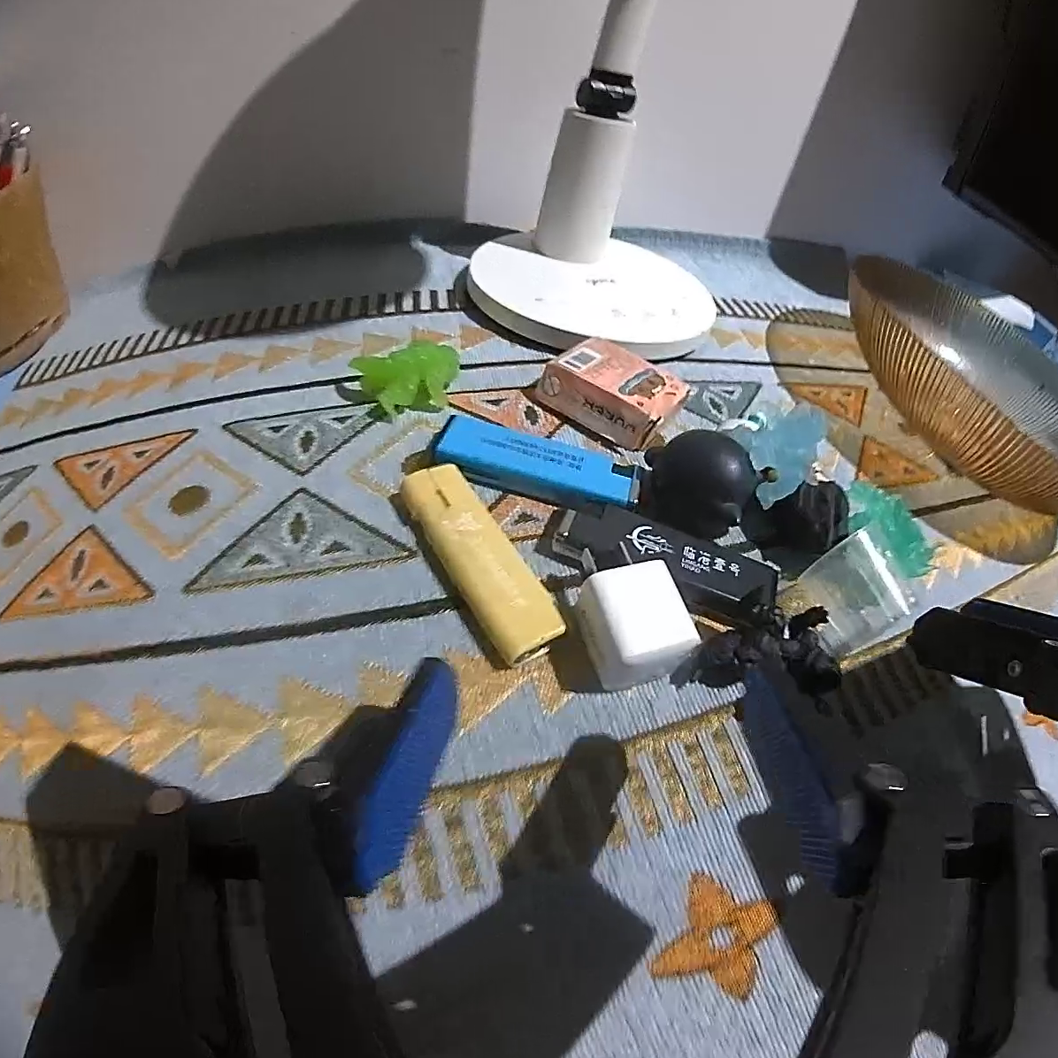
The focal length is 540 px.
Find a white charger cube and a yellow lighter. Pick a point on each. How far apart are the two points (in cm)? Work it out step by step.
White charger cube: at (639, 624), depth ≈ 14.8 cm
Yellow lighter: at (484, 575), depth ≈ 16.6 cm
Offset across the image ≈ 4.8 cm
Depth offset = 16.6 - 14.8 = 1.8 cm
Distance = √(offset across the image² + depth offset²) = √(4.8² + 1.8²) = 5.1 cm
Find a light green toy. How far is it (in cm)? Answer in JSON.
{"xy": [409, 376], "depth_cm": 21.3}
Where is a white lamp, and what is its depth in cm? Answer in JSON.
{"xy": [590, 290], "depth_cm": 29.6}
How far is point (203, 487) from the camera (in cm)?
17.3
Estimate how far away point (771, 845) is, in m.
0.136
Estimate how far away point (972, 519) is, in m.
0.269
